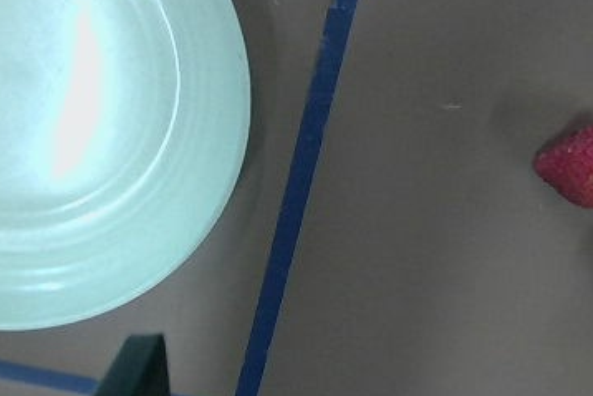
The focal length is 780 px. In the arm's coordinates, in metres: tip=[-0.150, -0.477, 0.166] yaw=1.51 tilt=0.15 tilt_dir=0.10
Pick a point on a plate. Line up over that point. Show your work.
Plate: at (25, 68)
Spot straight below the gripper: (370, 121)
Offset right in the picture ≈ -0.129 m
Offset up in the picture ≈ 0.025 m
Picture right, in the arm's axes = (cos(yaw), sin(yaw)) = (cos(1.51), sin(1.51)) = (0.061, 0.998)
Picture up, in the arm's axes = (-sin(yaw), cos(yaw)) = (-0.998, 0.061)
Move = offset right · picture right + offset up · picture up = -0.129 · (0.061, 0.998) + 0.025 · (-0.998, 0.061) = (-0.033, -0.127) m
New position = tip + move = (-0.150, -0.477) + (-0.033, -0.127) = (-0.183, -0.604) m
Distance to move = √((-0.033)² + (-0.127)²) = 0.131 m
Lined up already (within 0.02 m)? 0.131 ≥ 0.02, so no
